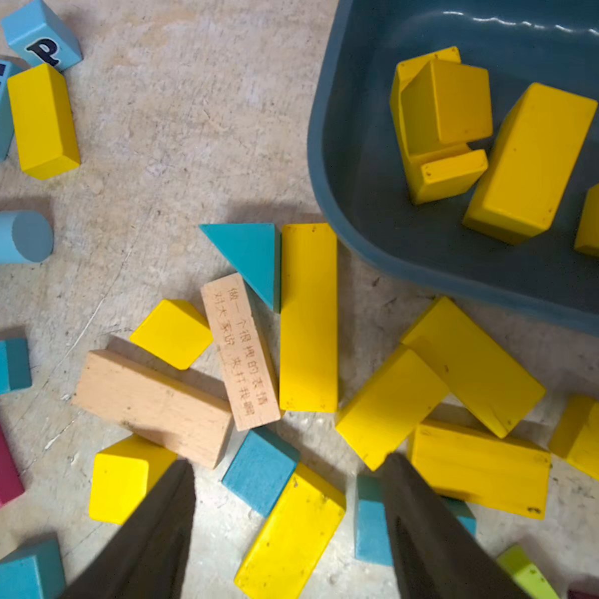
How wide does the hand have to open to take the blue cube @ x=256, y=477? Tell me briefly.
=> Roughly 2.9cm.
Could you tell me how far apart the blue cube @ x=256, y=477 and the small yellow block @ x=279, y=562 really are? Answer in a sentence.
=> My estimate is 3.8cm.
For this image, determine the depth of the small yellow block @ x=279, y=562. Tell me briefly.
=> Approximately 16.4cm.
